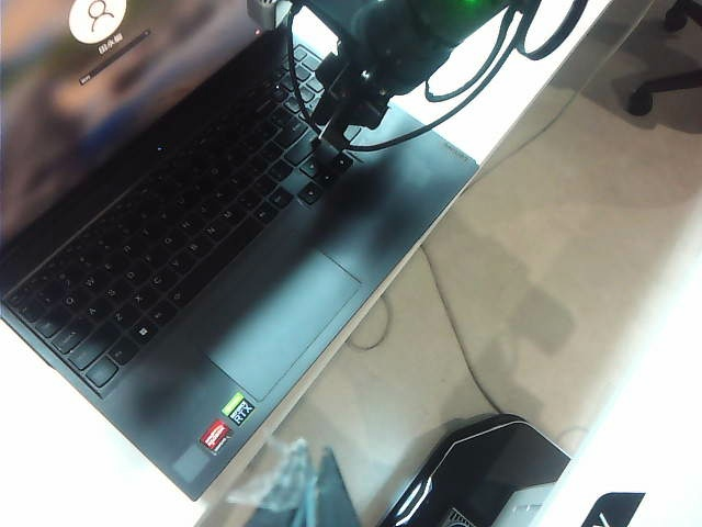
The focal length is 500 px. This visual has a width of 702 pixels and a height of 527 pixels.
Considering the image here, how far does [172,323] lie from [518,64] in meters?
0.421

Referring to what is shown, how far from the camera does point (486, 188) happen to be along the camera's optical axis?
1335mm

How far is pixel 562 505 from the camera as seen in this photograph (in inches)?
14.77

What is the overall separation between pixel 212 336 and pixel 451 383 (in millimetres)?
858

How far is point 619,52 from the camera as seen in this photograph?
5.049 ft

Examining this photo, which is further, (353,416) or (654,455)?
(353,416)

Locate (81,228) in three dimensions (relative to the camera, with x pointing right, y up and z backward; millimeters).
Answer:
(-225, 29, -404)

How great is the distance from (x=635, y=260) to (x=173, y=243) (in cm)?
123.5

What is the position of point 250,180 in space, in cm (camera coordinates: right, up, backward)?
(-9.5, 7.3, -43.2)

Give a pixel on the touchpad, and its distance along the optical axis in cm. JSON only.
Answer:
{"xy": [289, 317], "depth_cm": 39.0}

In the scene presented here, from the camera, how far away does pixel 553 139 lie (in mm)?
1406

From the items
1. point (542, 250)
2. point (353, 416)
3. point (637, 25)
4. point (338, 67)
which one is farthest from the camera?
point (637, 25)

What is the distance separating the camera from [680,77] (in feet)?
4.489

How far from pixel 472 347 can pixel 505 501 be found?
339 mm

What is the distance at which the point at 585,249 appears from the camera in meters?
1.291

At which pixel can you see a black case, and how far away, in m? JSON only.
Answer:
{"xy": [483, 483], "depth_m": 0.964}

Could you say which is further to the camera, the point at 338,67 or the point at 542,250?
the point at 542,250

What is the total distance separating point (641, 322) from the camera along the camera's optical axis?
123.1 cm

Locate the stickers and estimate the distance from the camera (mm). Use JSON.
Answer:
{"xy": [240, 411], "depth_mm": 362}

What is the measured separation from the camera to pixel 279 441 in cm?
107.9
